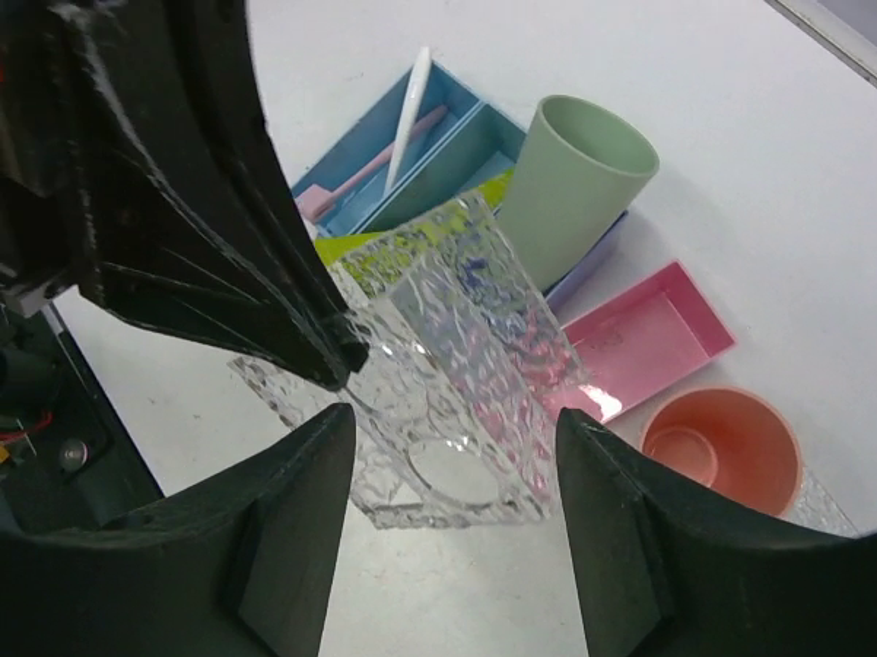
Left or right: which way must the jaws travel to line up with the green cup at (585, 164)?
Right
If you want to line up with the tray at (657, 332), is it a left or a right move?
Right
